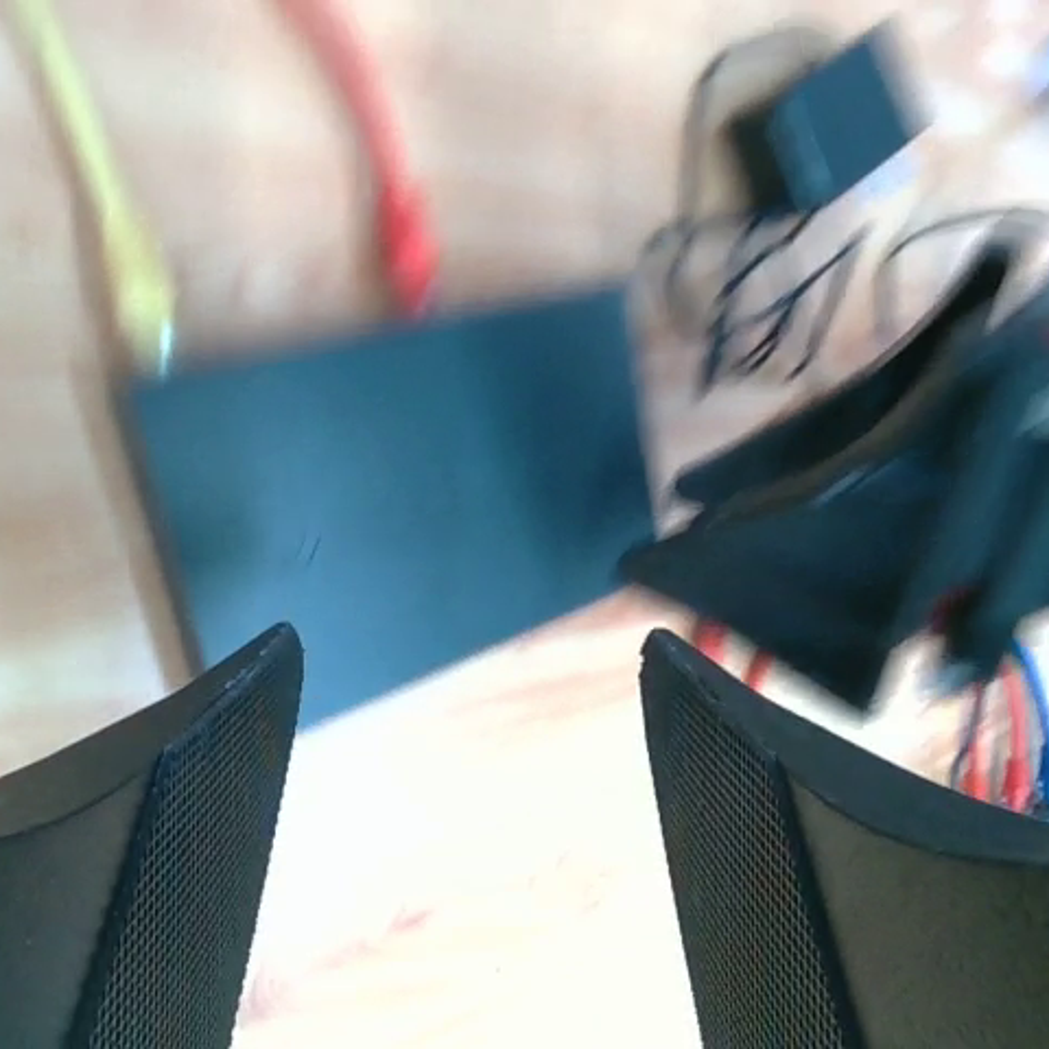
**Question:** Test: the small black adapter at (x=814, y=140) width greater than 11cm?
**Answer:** no

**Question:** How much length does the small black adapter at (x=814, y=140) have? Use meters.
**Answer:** 0.073m

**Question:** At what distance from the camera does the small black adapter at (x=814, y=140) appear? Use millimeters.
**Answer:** 300mm

